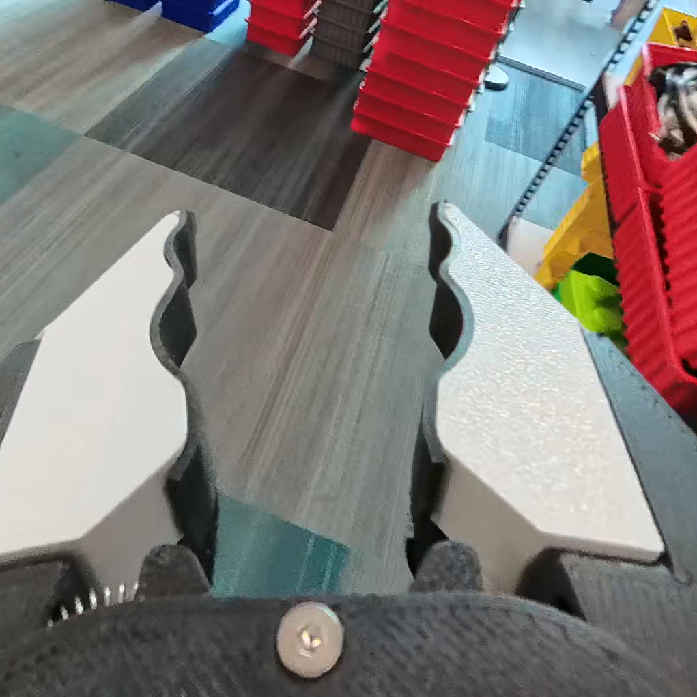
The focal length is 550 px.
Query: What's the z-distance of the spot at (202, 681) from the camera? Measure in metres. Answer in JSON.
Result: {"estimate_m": 0.053}
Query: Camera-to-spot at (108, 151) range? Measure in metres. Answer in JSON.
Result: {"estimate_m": 1.717}
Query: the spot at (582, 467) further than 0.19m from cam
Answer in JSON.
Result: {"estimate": false}
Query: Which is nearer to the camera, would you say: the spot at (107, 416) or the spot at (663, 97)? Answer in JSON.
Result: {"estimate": "spot at (107, 416)"}
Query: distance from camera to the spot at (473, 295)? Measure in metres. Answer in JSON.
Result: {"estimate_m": 0.101}
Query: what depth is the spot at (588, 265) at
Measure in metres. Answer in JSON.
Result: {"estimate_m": 1.446}
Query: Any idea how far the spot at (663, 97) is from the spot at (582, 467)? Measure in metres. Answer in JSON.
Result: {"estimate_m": 1.209}
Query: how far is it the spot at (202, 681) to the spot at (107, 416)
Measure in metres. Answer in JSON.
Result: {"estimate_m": 0.038}
